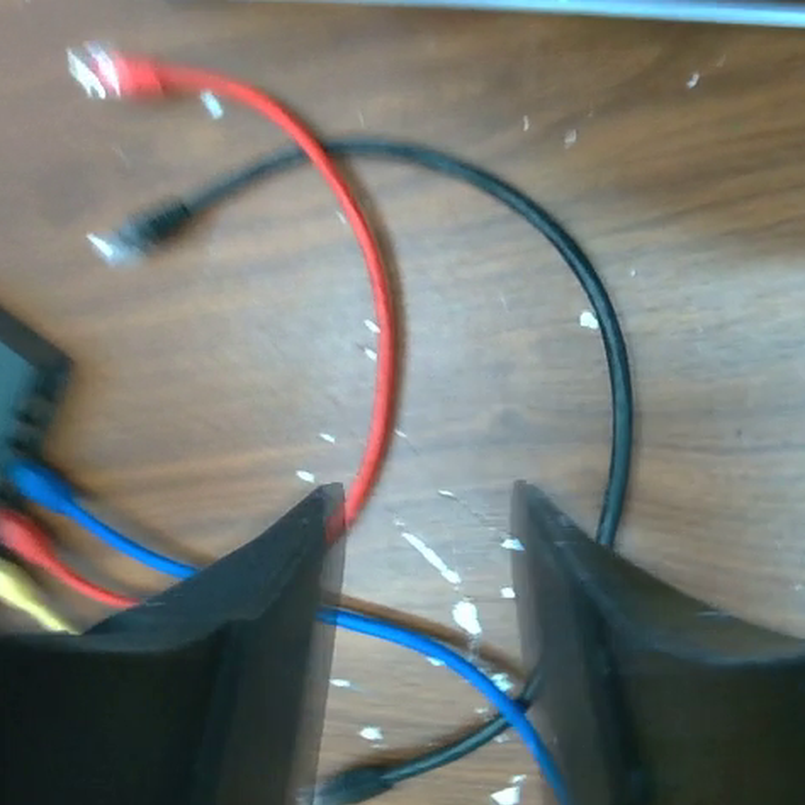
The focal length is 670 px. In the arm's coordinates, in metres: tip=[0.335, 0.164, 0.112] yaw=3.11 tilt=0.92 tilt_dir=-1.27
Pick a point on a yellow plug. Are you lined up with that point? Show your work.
Yellow plug: at (0, 578)
Spot straight below the gripper: (535, 463)
Offset right in the picture ≈ -0.265 m
Offset up in the picture ≈ -0.064 m
Picture right, in the arm's axes = (cos(yaw), sin(yaw)) = (cos(3.11), sin(3.11)) = (-1.000, 0.032)
Picture up, in the arm's axes = (-sin(yaw), cos(yaw)) = (-0.032, -1.000)
Move = offset right · picture right + offset up · picture up = -0.265 · (-1.000, 0.032) + (-0.064) · (-0.032, -1.000) = (0.267, 0.056) m
Target = tip + move = (0.335, 0.164) + (0.267, 0.056) = (0.602, 0.220) m
Distance to move = √(0.267² + 0.056²) = 0.273 m
Lined up (within 0.02 m)? 0.273 ≥ 0.02, so no
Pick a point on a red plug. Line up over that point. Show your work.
Red plug: at (16, 530)
Spot straight below the gripper: (535, 463)
Offset right in the picture ≈ -0.251 m
Offset up in the picture ≈ -0.040 m
Picture right, in the arm's axes = (cos(yaw), sin(yaw)) = (cos(3.11), sin(3.11)) = (-1.000, 0.032)
Picture up, in the arm's axes = (-sin(yaw), cos(yaw)) = (-0.032, -1.000)
Move = offset right · picture right + offset up · picture up = -0.251 · (-1.000, 0.032) + (-0.040) · (-0.032, -1.000) = (0.252, 0.032) m
Target = tip + move = (0.335, 0.164) + (0.252, 0.032) = (0.587, 0.196) m
Distance to move = √(0.252² + 0.032²) = 0.254 m
Lined up before the move (within 0.02 m)? 0.254 ≥ 0.02, so no
